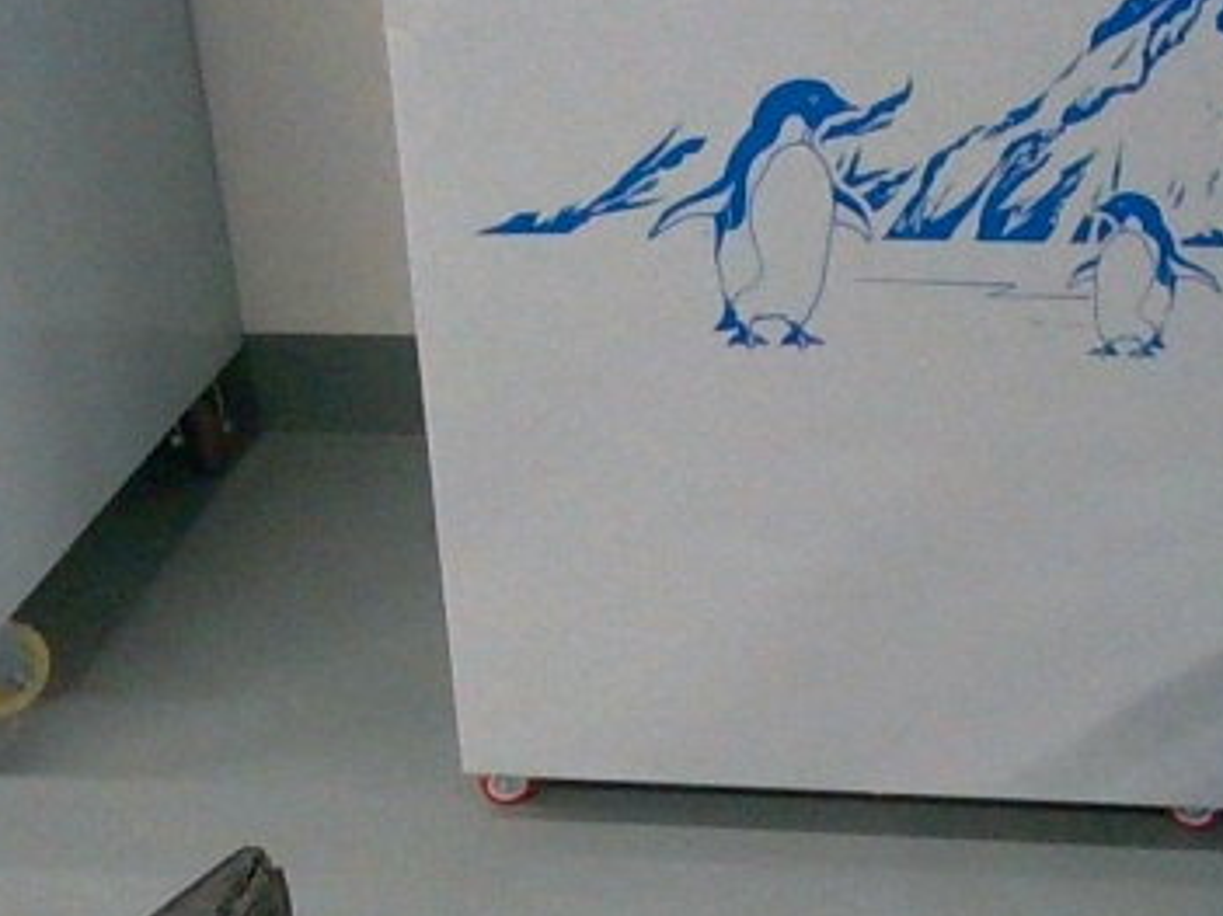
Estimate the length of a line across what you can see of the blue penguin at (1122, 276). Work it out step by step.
Physical size ≈ 6.2 cm
Endpoints: (1080, 224), (1162, 324)
Size in the image = √((1162 − 1080)² + (324 − 224)²) = 129 px
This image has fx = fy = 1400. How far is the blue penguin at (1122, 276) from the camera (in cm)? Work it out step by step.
Distance = focal length × physical size / size in the image = 1400 × 6.2 / 129 = 67.3 cm
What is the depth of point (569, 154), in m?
0.632
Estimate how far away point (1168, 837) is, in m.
0.838
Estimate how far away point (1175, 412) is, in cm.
67.4
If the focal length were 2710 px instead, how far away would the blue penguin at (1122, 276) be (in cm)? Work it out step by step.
Distance = focal length × physical size / size in the image = 2710 × 6.2 / 129 = 130.2 cm
